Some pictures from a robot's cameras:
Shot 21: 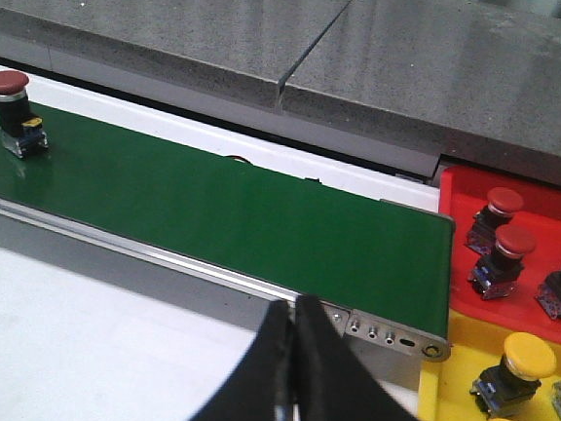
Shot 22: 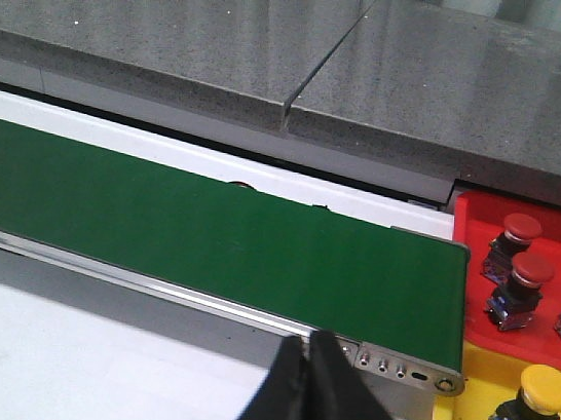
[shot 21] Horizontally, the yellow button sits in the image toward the right.
